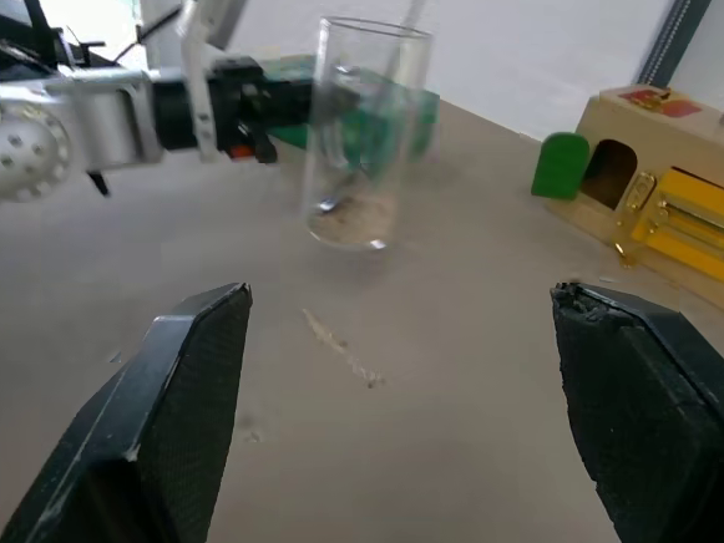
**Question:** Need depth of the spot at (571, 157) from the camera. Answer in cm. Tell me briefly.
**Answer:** From the viewpoint of this photo, the spot at (571, 157) is 49.2 cm away.

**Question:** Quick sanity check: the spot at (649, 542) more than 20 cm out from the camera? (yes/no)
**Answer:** no

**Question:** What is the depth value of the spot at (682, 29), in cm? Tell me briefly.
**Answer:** Measured from the camera, the spot at (682, 29) is 71.8 cm away.

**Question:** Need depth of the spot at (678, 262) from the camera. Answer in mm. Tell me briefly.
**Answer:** The spot at (678, 262) appears at a camera distance of 458 mm.

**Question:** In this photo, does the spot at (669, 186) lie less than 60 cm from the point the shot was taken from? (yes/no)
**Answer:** yes

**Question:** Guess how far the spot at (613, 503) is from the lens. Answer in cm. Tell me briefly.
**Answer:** Looking through the camera, the spot at (613, 503) is about 7.7 cm away.

